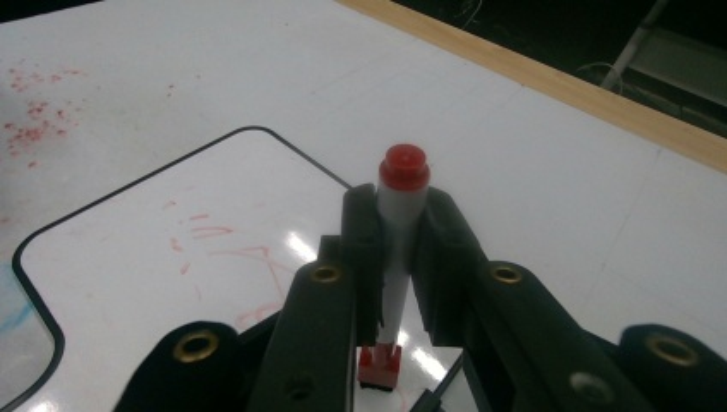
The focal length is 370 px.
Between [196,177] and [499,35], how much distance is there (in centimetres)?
178.9

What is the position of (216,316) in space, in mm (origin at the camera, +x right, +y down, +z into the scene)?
(-68, 52, 174)

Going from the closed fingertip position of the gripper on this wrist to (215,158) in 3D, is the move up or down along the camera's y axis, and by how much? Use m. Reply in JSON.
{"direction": "up", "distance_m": 0.037}

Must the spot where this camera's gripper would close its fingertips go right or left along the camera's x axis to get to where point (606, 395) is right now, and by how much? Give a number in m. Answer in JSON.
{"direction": "right", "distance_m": 0.021}

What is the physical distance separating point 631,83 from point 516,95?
1401mm

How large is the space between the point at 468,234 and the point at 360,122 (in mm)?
219

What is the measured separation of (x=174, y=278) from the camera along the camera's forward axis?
0.185 metres

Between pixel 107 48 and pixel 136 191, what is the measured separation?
0.639 feet

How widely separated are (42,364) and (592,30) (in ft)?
5.764

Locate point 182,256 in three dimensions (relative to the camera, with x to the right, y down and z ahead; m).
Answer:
(-0.094, 0.027, 0.194)

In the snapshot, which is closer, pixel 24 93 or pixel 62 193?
pixel 62 193

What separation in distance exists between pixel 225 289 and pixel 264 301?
2.1cm

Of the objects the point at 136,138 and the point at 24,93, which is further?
the point at 24,93

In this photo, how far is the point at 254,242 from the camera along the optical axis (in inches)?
7.99

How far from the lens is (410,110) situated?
0.302 metres

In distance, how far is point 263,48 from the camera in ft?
1.148

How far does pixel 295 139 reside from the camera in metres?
0.267

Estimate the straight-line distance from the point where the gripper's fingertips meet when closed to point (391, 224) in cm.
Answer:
2.2

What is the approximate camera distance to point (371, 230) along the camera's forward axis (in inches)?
3.24

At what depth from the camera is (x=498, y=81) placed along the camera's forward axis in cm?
34.4

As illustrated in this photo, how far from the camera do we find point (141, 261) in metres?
0.190

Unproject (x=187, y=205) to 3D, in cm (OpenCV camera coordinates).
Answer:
(-10.2, 0.0, 21.7)

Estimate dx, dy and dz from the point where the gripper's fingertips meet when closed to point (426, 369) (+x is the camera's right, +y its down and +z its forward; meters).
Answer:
(0.019, 0.067, 0.054)

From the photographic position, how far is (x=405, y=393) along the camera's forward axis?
15.9 centimetres

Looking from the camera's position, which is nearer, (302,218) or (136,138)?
(302,218)

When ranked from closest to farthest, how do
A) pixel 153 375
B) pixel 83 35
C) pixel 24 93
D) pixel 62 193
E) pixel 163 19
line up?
pixel 153 375, pixel 62 193, pixel 24 93, pixel 83 35, pixel 163 19

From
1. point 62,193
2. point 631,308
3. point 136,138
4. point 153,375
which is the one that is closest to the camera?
point 153,375
